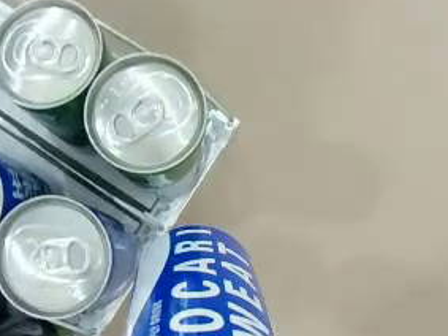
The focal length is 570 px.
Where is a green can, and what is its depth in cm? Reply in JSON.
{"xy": [144, 111], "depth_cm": 23.8}
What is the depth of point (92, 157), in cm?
37.1
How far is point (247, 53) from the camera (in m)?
0.39
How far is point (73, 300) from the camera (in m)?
0.23
